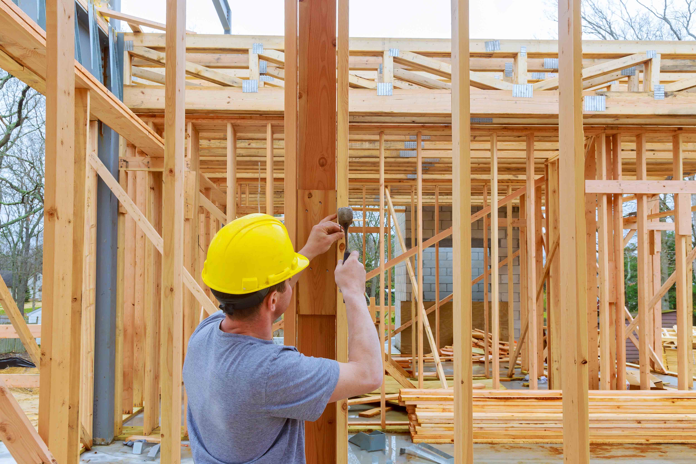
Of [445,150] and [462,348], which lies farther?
[445,150]

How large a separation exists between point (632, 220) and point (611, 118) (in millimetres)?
2904

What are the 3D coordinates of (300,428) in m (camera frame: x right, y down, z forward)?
(-0.14, 0.60, 1.38)

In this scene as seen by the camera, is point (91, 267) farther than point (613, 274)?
No

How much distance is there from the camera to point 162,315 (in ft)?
5.24

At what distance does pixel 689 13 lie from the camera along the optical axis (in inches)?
490

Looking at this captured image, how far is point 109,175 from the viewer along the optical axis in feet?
13.4

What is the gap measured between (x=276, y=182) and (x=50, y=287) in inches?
294

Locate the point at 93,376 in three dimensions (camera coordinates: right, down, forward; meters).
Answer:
(-2.54, 1.44, 4.53)

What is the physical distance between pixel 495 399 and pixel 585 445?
13.4ft

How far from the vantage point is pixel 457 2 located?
145 cm

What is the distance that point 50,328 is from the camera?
1.50 meters

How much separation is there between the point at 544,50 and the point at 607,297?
9.97 ft

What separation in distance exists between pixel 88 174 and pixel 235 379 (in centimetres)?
382

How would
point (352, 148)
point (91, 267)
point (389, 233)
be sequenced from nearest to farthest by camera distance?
point (91, 267), point (352, 148), point (389, 233)

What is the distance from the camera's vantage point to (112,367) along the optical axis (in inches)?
183

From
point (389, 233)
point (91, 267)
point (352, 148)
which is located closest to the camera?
point (91, 267)

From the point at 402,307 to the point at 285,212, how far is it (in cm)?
990

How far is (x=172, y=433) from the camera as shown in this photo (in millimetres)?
1560

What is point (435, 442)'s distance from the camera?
4.81 m

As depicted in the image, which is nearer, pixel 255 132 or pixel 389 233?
pixel 255 132

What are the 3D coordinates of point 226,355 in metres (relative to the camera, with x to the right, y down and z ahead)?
(-0.35, 0.35, 1.30)

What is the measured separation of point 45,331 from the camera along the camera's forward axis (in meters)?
1.49
